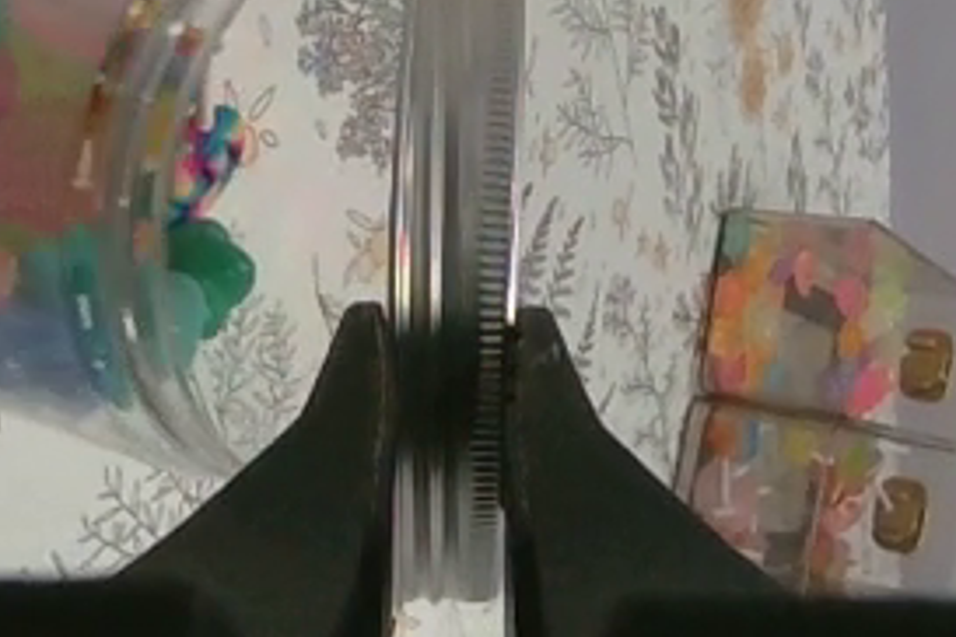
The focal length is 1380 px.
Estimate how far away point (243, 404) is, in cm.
32.4
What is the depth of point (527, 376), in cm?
11.9
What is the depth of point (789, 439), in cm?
62.6
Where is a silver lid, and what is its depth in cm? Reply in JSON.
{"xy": [449, 159], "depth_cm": 13.3}
